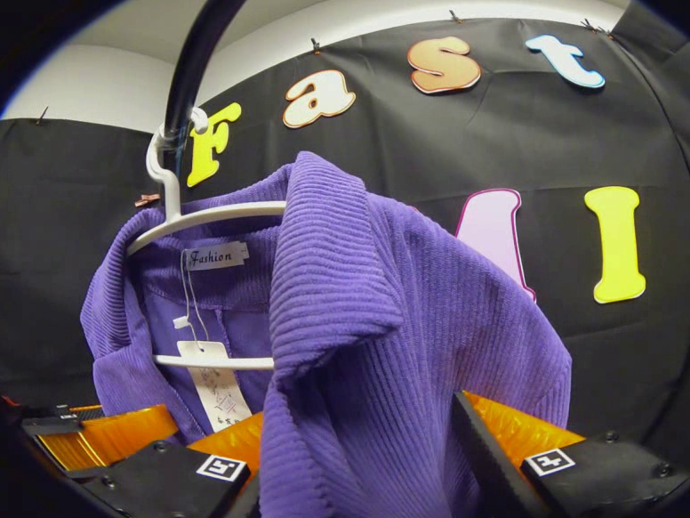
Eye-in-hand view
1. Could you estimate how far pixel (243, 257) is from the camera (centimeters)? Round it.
15 centimeters.
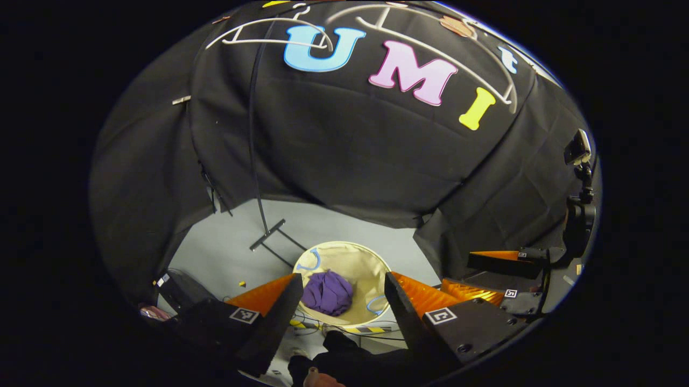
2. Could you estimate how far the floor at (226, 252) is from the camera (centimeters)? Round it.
87 centimeters.
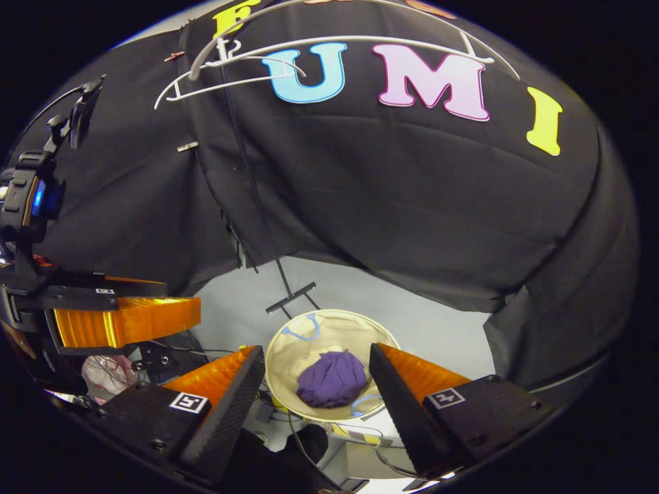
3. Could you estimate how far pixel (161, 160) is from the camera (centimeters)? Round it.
70 centimeters.
